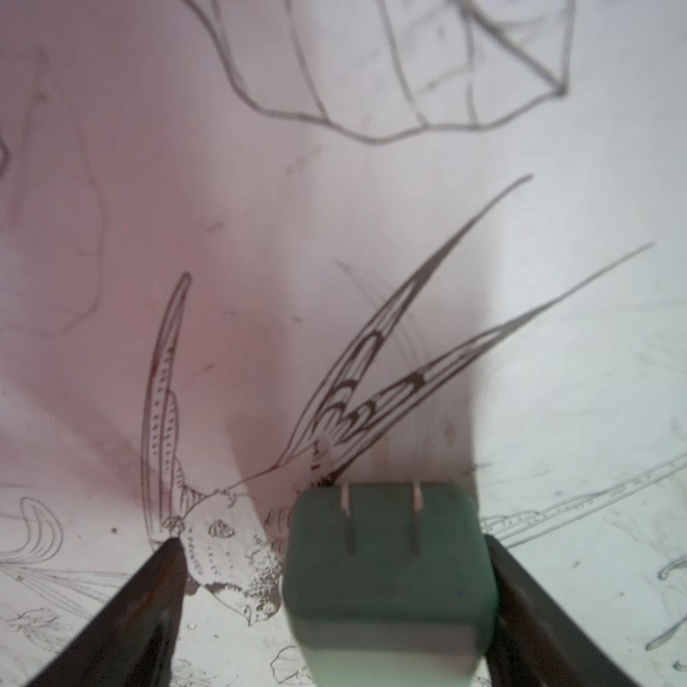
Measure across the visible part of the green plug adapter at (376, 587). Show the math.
True span: about 4.2 cm
Opposite edges: (282, 587), (496, 587)
Span in the image = 496 - 282 = 214 px
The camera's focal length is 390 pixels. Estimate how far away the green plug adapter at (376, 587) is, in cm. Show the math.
Distance from the camera = focal length * true span / span in the image = 390 * 4.2 / 214 = 7.7 cm
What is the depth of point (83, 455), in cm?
9.6
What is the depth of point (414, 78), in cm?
5.1
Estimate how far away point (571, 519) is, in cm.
9.5
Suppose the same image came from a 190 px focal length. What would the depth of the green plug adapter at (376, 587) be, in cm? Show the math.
Distance from the camera = focal length * true span / span in the image = 190 * 4.2 / 214 = 3.7 cm
